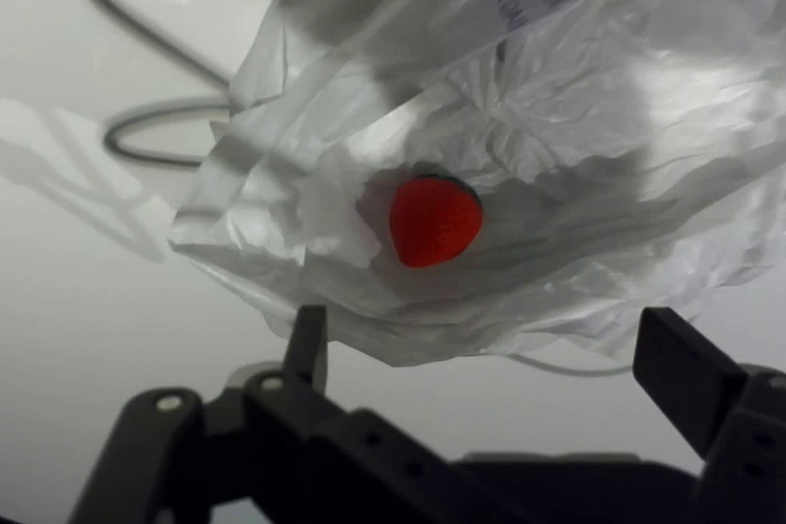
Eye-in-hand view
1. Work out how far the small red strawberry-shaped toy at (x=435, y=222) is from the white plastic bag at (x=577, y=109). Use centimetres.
Around 8 cm
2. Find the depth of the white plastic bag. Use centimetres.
Around 27 cm
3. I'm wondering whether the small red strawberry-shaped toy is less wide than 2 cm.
No
